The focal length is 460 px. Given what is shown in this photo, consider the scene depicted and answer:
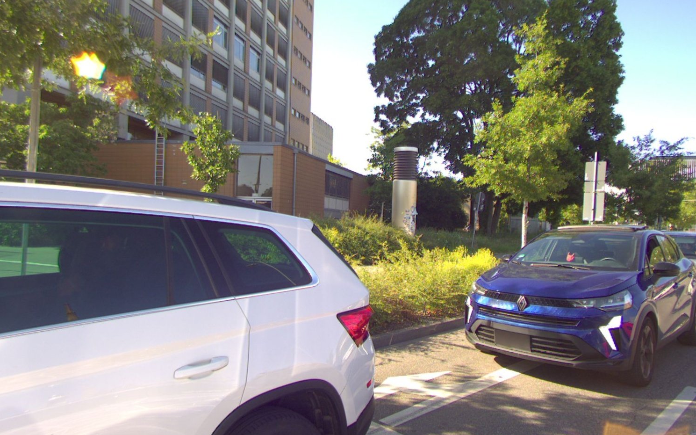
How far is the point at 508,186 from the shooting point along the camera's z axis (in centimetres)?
1188

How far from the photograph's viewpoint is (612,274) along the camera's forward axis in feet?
16.4

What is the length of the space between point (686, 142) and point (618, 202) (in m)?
12.4

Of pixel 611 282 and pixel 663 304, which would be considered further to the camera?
pixel 663 304

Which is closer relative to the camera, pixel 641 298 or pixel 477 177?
pixel 641 298

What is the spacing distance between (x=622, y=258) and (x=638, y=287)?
1.64 metres

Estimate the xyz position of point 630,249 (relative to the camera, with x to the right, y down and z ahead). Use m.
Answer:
(3.57, 0.40, 6.23)

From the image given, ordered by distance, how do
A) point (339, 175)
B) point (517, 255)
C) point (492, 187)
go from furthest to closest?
point (339, 175), point (492, 187), point (517, 255)

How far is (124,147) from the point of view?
78.7 ft

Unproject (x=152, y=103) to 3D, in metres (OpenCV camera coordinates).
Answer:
(-1.90, -1.07, 4.37)

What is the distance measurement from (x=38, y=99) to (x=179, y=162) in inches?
802

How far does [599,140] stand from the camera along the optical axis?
3232 cm

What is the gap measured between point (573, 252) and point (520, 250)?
0.60m

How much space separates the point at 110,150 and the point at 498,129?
20.8 m

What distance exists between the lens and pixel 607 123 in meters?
30.4

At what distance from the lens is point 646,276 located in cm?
517

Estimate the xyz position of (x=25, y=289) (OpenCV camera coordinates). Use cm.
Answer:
(-186, 40, 252)

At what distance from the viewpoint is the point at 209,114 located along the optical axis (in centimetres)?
492

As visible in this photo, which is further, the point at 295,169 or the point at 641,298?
the point at 295,169

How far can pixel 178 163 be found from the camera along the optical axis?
23516 millimetres

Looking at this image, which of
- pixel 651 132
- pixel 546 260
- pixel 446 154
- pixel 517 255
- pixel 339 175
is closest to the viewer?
pixel 546 260

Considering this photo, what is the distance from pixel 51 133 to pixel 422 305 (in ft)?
58.3

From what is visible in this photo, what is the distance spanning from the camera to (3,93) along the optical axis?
520 cm
